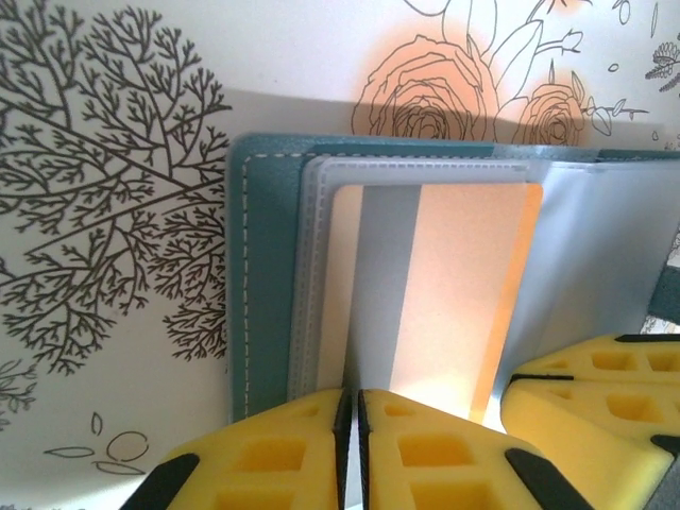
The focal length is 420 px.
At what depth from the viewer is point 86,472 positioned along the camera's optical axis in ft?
0.261

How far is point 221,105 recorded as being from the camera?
7.1 cm

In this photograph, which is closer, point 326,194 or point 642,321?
point 326,194

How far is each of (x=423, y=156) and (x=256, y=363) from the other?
5.4cm

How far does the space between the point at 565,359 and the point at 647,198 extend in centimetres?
5.3

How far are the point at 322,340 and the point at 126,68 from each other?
0.192 feet

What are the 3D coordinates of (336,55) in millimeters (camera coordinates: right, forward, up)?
(-1, 77, 38)

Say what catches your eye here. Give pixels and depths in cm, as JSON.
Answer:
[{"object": "tan-orange card", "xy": [468, 299], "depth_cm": 9.8}]

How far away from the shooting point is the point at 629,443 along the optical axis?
0.086 m

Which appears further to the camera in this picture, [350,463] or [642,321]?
[642,321]

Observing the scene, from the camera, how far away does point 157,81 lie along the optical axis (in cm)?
6.5

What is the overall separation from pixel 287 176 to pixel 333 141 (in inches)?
0.48

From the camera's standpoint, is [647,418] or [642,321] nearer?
[647,418]

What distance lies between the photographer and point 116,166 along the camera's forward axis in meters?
0.066

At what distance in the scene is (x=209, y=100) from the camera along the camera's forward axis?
0.228 feet

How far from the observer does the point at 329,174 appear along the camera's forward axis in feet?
0.238

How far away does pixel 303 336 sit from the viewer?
0.084m

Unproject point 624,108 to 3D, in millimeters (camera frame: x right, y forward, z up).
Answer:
(84, 123, 44)
